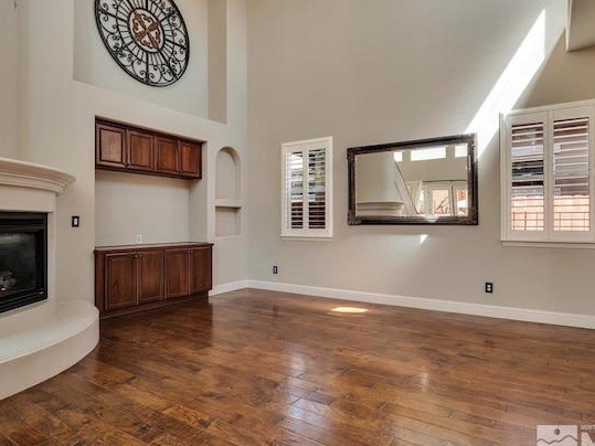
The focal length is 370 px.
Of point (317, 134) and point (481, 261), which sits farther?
point (317, 134)

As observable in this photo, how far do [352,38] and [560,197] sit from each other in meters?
3.30

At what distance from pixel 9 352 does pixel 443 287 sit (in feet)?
13.8

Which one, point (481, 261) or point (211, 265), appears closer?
point (481, 261)

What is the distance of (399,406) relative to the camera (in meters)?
2.17

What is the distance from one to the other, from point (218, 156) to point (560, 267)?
4.73 m

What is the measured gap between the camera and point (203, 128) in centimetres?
541

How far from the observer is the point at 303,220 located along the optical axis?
559 cm

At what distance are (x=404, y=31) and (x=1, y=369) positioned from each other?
5260mm

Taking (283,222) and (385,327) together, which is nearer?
(385,327)

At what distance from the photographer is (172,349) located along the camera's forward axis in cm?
319

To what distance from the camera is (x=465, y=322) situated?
398 centimetres

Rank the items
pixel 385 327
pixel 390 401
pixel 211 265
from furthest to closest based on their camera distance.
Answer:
pixel 211 265, pixel 385 327, pixel 390 401

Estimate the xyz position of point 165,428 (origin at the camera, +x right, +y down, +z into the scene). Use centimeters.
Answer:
(-70, 109, 195)

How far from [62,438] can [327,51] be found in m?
5.27

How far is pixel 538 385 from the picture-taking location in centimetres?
244

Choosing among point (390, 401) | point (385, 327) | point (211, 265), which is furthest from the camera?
point (211, 265)

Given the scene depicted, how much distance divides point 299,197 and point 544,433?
13.8 feet

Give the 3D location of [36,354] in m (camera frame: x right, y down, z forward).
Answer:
(-1.74, 0.88, 2.47)

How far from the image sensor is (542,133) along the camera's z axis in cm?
388

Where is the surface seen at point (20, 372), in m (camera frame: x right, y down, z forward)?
(-1.77, 0.96, 2.37)

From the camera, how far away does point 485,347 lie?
10.5 feet

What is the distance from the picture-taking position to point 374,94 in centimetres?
497
